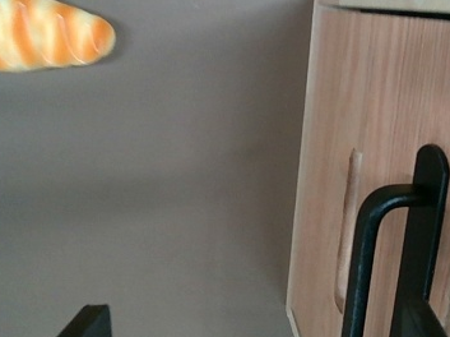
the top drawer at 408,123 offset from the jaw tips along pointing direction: 10 centimetres
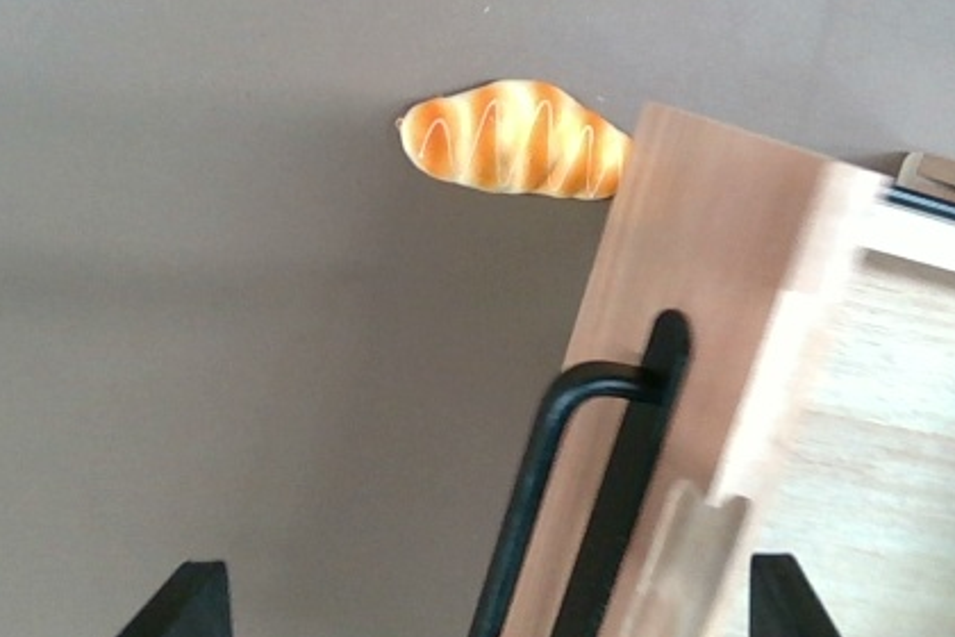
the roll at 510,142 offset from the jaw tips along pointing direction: 32 centimetres
